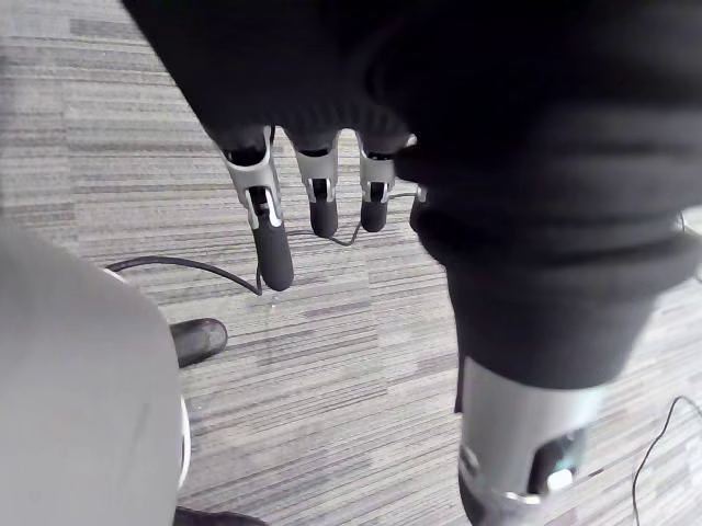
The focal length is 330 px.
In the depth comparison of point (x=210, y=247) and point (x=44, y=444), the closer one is point (x=44, y=444).
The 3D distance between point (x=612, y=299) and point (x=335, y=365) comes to 67 cm.
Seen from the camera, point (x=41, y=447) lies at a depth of 13 cm.
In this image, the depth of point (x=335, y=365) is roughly 69 cm.
